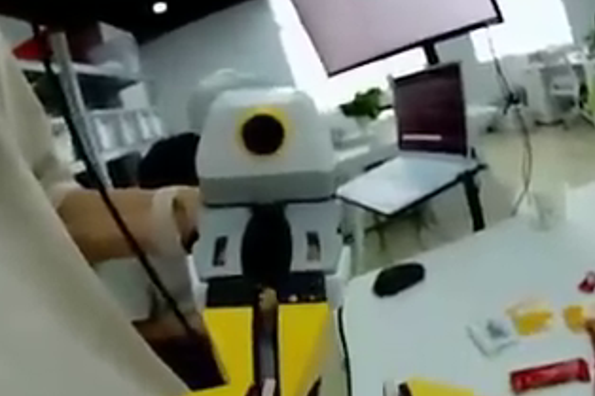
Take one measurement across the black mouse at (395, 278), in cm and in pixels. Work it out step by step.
True size ≈ 9.9 cm
Edges: (374, 289), (422, 265)
Apparent size = √((422 - 374)² + (289 - 265)²) = 54 px
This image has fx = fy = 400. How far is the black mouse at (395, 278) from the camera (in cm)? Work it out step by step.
Depth = focal length × true size / apparent size = 400 × 9.9 / 54 = 73.3 cm
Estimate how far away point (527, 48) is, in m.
4.62
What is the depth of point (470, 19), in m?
0.72
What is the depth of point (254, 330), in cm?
15.0
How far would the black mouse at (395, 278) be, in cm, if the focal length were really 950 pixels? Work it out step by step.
Depth = focal length × true size / apparent size = 950 × 9.9 / 54 = 174.2 cm
